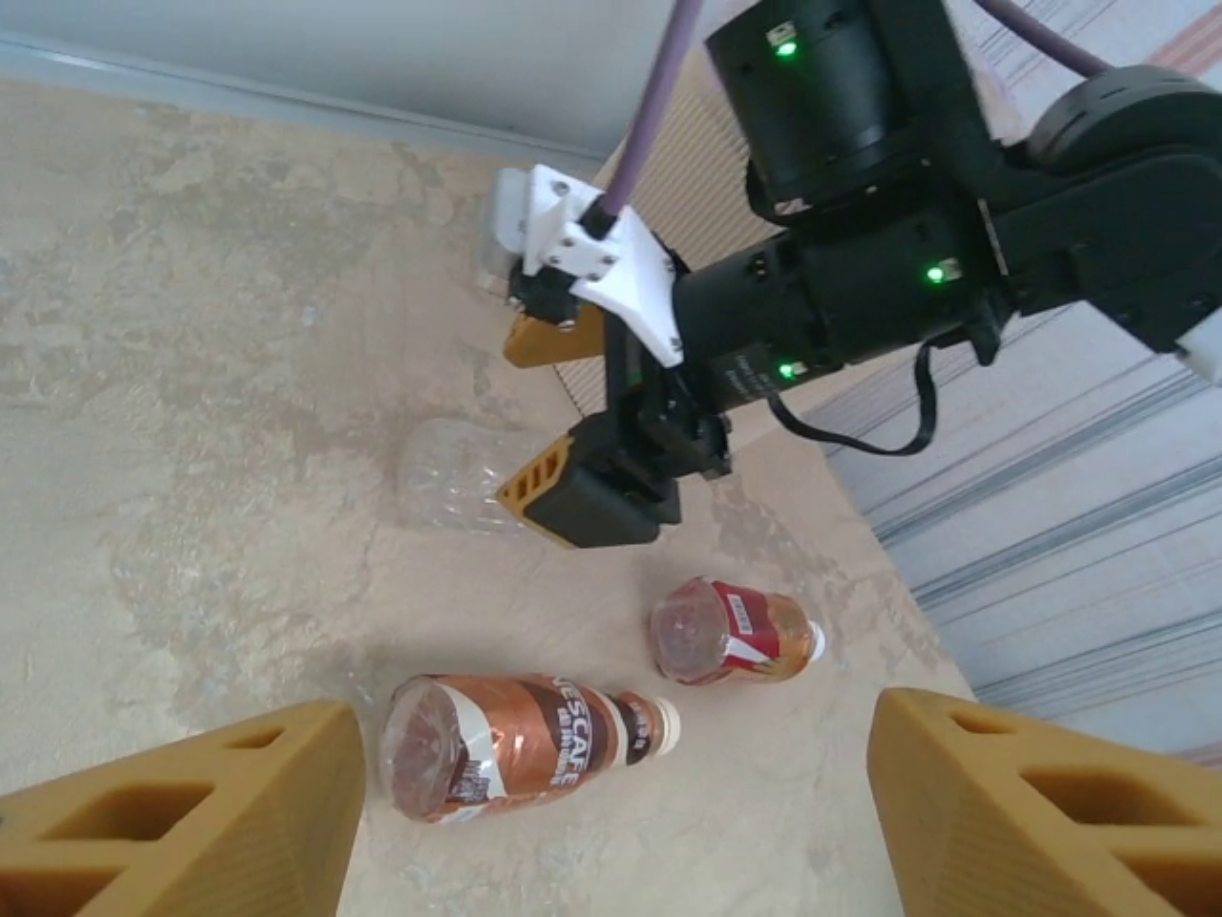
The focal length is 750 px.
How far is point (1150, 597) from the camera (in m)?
0.660
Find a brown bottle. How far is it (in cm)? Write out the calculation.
Position in the image: (472, 744)
Edges: (529, 675), (529, 803)
Apparent size = 803 − 675 = 128 px
Actual size ≈ 5.2 cm
Distance from the camera = focal length × actual size / apparent size = 750 × 5.2 / 128 = 30.5 cm
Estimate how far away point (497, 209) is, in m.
0.241
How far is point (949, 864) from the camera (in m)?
0.070
